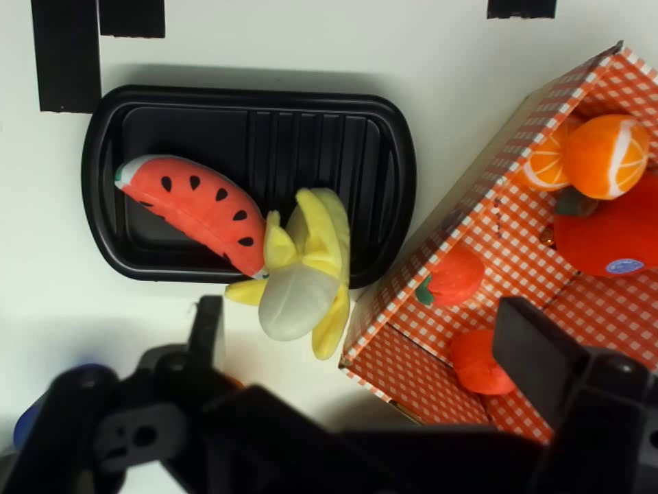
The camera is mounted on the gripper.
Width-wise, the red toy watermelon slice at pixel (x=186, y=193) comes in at 5.3 centimeters.
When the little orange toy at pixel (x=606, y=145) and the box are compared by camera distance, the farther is the box.
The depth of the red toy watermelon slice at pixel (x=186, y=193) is 37.0 centimeters.
